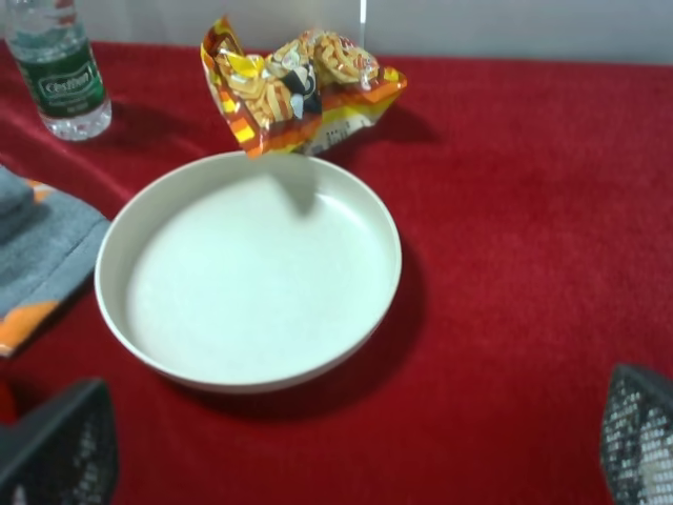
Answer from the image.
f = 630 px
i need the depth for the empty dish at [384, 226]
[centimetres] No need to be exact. 46
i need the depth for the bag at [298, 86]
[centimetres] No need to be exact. 50
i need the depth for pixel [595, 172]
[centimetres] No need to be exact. 53
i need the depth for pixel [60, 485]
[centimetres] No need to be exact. 10
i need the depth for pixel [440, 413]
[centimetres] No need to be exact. 39
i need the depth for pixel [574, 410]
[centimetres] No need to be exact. 39
